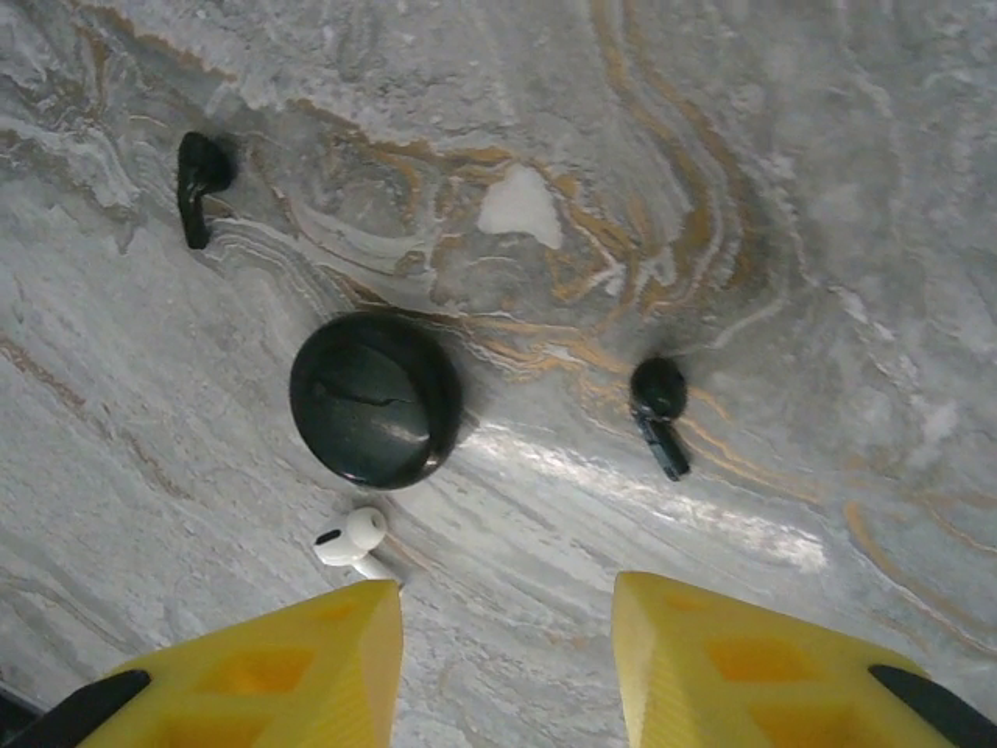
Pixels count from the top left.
> With x increasing rightward in the image, would sorting the list [the black stemmed earbud near <659, 393>, the white stemmed earbud near <348, 544>] by ascending x leave it unchanged?
no
> Does a tool sliding straight from the black stemmed earbud near <659, 393> to the white stemmed earbud near <348, 544> move toward the image's right edge?
no
